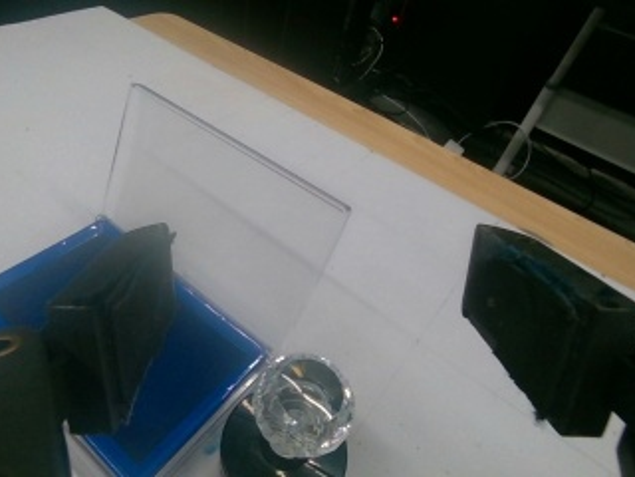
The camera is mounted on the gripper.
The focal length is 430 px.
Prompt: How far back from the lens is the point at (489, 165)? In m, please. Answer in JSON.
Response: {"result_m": 1.716}

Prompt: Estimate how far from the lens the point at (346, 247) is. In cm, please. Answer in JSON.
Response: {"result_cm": 29.8}

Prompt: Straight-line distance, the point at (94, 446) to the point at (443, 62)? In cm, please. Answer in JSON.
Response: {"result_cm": 188.8}

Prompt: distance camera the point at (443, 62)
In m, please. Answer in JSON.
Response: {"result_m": 1.774}

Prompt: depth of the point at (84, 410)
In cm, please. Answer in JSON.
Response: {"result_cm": 6.5}

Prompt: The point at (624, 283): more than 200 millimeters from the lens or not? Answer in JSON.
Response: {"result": true}

